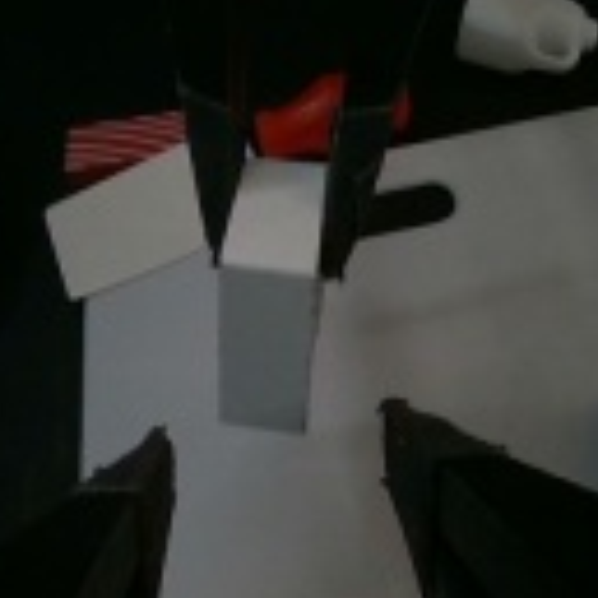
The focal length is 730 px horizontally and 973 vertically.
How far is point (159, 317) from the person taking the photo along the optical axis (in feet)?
1.017

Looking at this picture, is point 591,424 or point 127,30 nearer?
point 591,424

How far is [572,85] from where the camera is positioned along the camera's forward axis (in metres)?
0.373

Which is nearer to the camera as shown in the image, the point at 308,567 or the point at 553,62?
the point at 308,567

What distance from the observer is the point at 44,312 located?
31.6 cm

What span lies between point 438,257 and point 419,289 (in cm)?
1.7

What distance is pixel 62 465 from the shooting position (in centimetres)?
27.7

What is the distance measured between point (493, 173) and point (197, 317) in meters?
0.146

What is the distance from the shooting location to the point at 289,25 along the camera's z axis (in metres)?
0.411

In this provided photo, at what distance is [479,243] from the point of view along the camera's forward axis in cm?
32.1

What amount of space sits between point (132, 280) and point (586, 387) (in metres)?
0.191

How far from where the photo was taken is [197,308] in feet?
1.024

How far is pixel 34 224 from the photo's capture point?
13.52 inches

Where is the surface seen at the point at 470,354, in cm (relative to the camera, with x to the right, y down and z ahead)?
(6.8, 1.7, 29.2)

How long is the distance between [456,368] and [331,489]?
0.210 feet

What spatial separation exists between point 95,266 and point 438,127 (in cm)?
17.3

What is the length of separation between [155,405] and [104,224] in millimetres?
83

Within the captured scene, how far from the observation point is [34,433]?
11.24 inches

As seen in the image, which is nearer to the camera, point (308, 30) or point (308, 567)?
point (308, 567)

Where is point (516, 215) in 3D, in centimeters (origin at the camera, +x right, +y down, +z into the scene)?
(9.6, -2.8, 32.8)

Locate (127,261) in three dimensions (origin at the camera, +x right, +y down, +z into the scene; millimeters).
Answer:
(-78, -12, 326)
